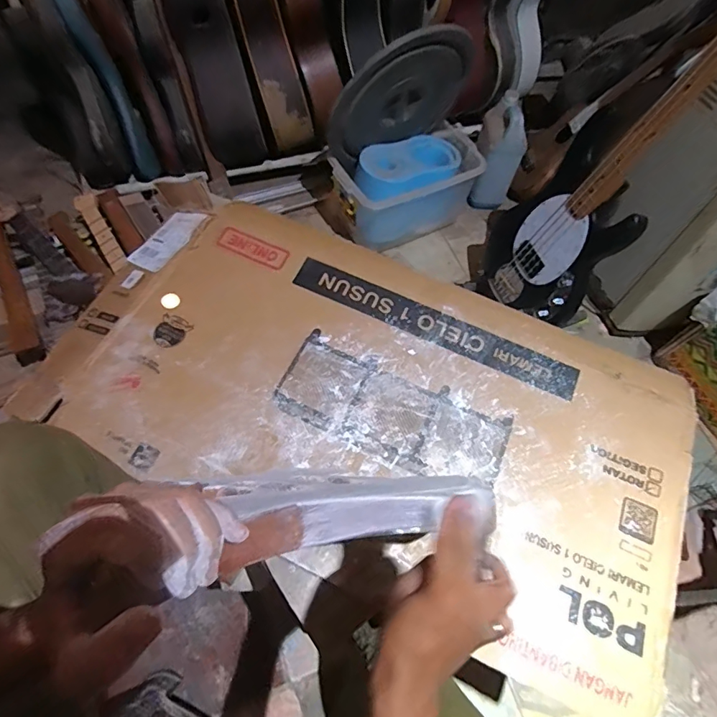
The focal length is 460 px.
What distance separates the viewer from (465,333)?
78.1 centimetres

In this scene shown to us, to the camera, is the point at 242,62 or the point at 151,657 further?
the point at 242,62

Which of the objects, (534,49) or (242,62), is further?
(534,49)

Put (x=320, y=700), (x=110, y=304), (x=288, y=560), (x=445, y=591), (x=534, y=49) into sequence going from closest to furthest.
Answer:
(x=445, y=591), (x=288, y=560), (x=110, y=304), (x=320, y=700), (x=534, y=49)

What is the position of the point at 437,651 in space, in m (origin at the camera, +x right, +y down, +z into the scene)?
(0.063, 0.231, 0.361)

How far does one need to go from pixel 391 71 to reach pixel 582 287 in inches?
26.46

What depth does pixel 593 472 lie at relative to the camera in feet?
2.268

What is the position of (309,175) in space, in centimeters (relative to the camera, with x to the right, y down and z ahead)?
(-16.7, -61.9, 154.6)

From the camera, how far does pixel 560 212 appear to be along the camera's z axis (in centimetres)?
105.3

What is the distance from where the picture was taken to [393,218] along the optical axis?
52.45 inches

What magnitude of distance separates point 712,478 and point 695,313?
421mm

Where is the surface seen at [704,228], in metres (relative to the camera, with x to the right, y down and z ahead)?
(0.767, -0.289, 1.013)

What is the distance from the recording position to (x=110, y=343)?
74.1 cm

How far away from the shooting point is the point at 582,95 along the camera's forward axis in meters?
1.413

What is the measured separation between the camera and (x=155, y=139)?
4.336 ft

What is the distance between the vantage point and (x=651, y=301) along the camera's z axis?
119.3cm

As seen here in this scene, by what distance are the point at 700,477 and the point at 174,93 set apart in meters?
1.712

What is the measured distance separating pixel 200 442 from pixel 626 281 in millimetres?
1153

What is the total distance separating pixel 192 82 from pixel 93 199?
0.407 m

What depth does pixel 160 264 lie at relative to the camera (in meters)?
0.830

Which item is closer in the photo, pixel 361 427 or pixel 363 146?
pixel 361 427

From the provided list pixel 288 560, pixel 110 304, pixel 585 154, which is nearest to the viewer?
pixel 288 560

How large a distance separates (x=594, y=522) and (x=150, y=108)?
4.711 ft
